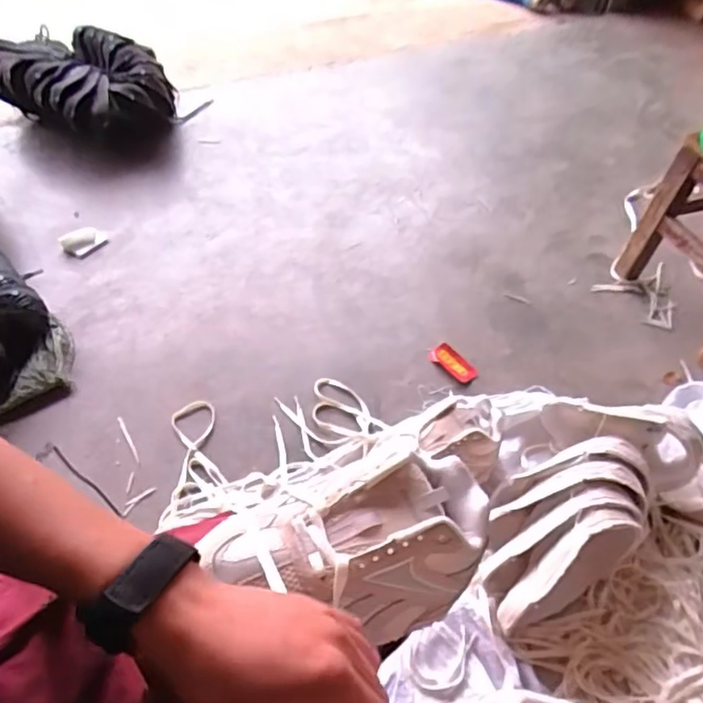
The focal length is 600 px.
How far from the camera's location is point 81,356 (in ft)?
3.541

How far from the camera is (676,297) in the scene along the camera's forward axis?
49.89 inches

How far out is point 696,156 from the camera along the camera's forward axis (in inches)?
41.40

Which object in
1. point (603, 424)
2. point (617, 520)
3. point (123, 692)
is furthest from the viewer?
point (603, 424)

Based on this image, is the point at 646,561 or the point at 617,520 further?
the point at 646,561

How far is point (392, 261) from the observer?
127.8 cm

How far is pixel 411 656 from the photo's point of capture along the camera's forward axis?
80.8 centimetres

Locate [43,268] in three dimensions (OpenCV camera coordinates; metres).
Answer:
(-0.622, -0.167, 1.182)

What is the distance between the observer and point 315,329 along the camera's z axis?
3.833ft

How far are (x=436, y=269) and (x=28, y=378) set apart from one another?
2.664 feet

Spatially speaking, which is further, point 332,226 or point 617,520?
point 332,226

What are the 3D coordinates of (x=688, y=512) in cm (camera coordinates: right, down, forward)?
(50.9, 24.6, 92.9)

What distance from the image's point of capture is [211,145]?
55.85 inches

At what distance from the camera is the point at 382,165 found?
4.709ft

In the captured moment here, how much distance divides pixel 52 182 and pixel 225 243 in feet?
1.408

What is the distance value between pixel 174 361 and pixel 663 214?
3.117 feet

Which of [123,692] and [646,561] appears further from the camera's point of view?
[646,561]

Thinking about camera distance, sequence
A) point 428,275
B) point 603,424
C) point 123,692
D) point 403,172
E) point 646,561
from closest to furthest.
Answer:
1. point 123,692
2. point 646,561
3. point 603,424
4. point 428,275
5. point 403,172

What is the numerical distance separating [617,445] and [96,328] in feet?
3.017

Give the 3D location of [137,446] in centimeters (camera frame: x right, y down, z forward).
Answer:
(-35.8, 16.0, 97.9)

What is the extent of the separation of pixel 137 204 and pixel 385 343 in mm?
644

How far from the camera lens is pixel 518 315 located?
1211 millimetres

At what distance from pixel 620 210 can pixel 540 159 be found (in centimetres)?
22.6
